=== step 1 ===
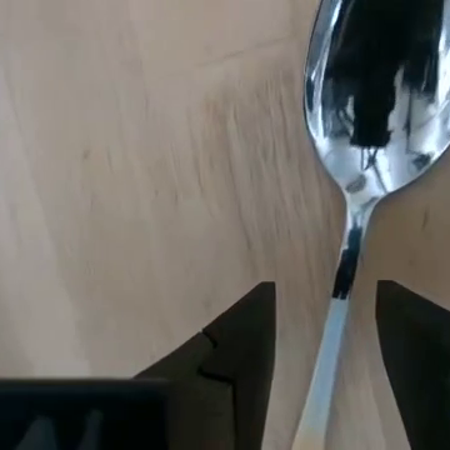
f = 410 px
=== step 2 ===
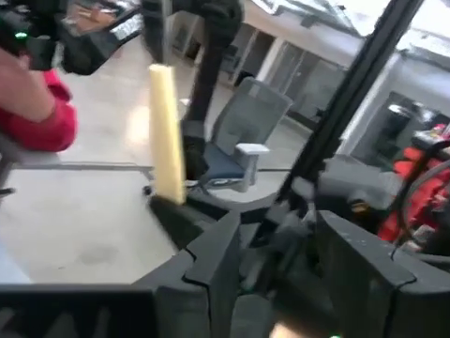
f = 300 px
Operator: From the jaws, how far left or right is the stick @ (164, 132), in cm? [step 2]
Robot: Estimate: 5.9cm left.
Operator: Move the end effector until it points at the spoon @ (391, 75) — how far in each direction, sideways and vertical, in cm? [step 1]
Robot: Correction is 1.5cm right and 5.6cm up.
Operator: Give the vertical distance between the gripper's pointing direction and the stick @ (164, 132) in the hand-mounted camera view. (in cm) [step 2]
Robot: 1.5cm up.
